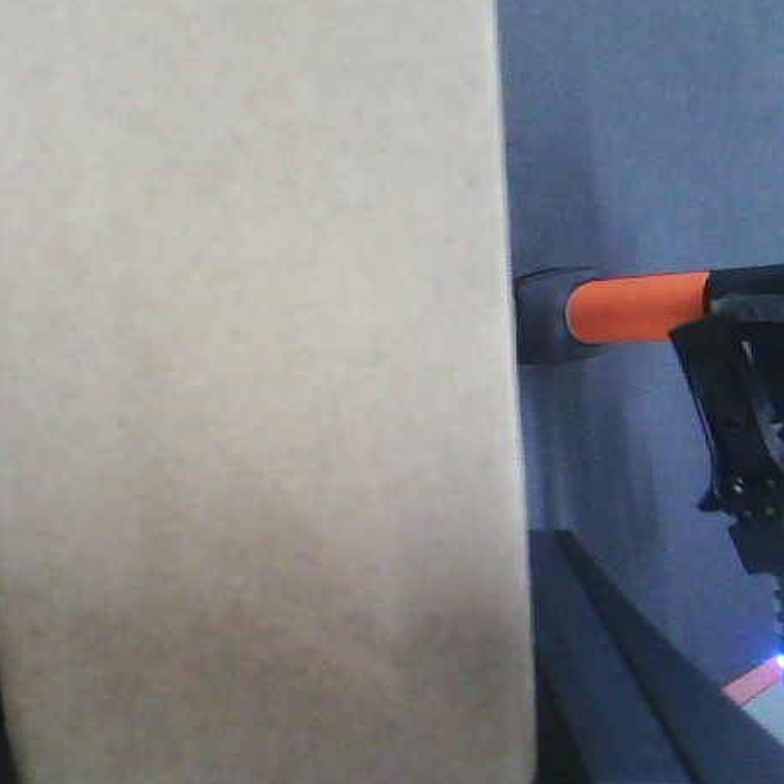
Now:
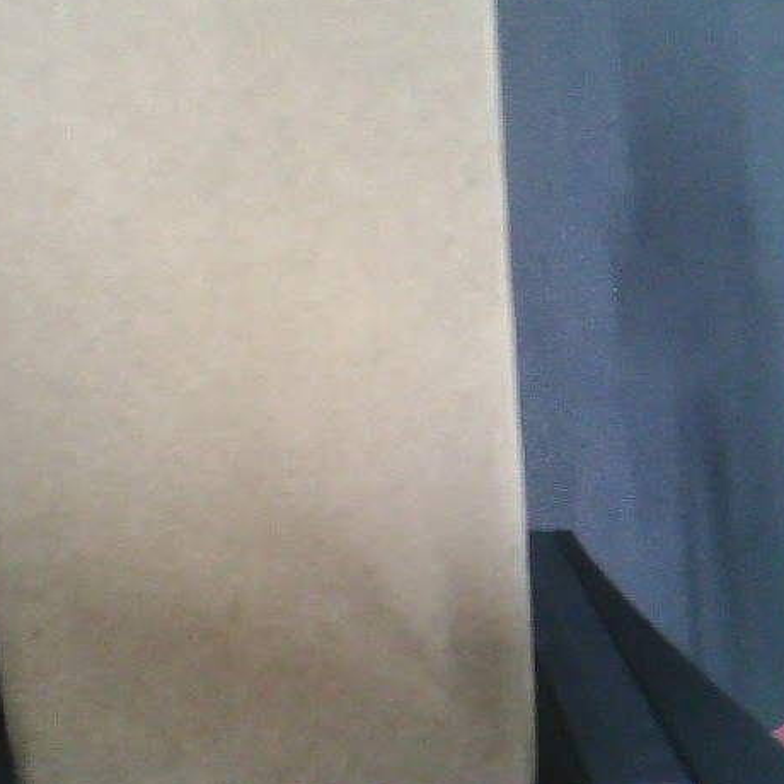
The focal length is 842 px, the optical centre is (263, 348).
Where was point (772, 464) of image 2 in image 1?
[655, 470]
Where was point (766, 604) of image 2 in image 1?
[650, 604]
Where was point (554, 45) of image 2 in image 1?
hidden
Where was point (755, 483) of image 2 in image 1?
[639, 488]
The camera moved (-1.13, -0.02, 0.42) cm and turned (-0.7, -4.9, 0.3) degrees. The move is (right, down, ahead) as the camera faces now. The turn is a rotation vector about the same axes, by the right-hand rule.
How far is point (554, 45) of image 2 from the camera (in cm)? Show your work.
Match in image 1: hidden, so can't triangulate
Depth ≈ 36.6 cm
